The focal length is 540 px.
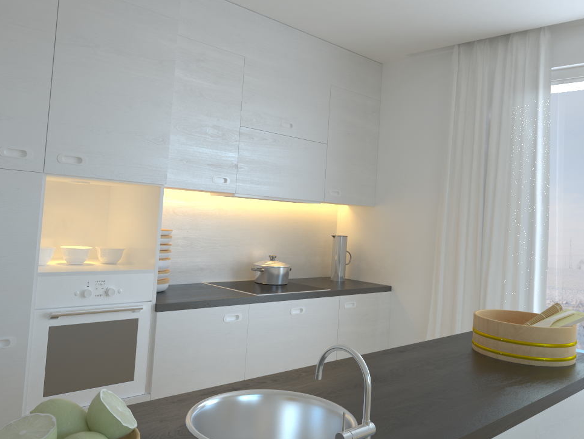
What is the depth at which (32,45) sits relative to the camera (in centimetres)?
224

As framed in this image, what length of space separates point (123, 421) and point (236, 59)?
9.00ft

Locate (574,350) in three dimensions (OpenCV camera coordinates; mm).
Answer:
(1046, 485, 2003)

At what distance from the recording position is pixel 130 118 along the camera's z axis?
2563 mm

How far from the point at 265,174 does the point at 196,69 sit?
80 centimetres

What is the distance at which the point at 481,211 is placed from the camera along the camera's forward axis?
3.52 m

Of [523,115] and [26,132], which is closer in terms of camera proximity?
[26,132]

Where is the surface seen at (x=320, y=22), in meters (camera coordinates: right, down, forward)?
(0.18, -1.28, 3.43)

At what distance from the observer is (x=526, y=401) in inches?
60.3

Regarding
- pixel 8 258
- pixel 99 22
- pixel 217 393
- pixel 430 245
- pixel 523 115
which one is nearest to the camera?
pixel 217 393

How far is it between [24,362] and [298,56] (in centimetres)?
244

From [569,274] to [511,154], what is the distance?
82 centimetres

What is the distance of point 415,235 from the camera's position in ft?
13.0

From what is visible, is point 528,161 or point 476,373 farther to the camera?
point 528,161

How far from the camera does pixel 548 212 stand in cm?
327

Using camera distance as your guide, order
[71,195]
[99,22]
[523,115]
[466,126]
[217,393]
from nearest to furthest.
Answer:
[217,393] < [99,22] < [71,195] < [523,115] < [466,126]

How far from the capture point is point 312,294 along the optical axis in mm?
3509

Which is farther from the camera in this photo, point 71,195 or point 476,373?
point 71,195

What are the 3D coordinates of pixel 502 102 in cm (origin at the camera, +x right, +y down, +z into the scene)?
(138, -77, 347)

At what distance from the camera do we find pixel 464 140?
3642 mm

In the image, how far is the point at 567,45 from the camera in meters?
3.24

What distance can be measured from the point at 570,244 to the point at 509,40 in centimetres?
137

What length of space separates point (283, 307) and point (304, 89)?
4.83ft
